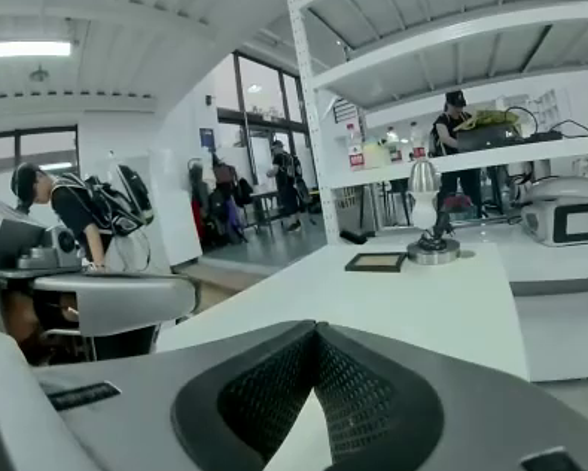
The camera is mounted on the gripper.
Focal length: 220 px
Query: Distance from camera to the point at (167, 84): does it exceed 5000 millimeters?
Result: No.
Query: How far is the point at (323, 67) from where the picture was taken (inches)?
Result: Around 197 inches.
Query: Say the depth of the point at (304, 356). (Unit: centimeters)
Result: Around 10 centimeters.
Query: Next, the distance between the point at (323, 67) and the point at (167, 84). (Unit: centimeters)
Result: Around 436 centimeters.
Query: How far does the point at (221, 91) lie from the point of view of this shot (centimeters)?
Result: Around 401 centimeters.
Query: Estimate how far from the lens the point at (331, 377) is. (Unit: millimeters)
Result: Around 90 millimeters.
